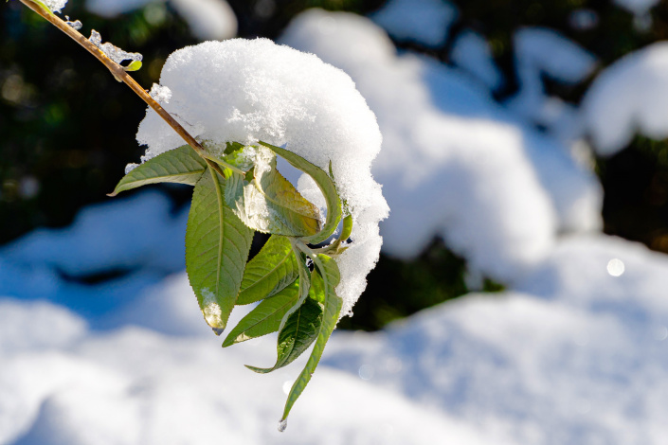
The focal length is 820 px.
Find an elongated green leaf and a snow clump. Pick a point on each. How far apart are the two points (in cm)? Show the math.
Elongated green leaf: pixel (324, 327), depth ≈ 29.6 cm
Snow clump: pixel (280, 118), depth ≈ 32.8 cm
Offset across the image ≈ 8.2 cm
Depth offset = 32.8 - 29.6 = 3.2 cm
Total distance = sqrt(offset across the image^2 + depth offset^2) = sqrt(8.2^2 + 3.2^2) = 8.8 cm
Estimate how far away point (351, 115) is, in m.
0.350
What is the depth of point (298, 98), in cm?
34.3
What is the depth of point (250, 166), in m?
0.292
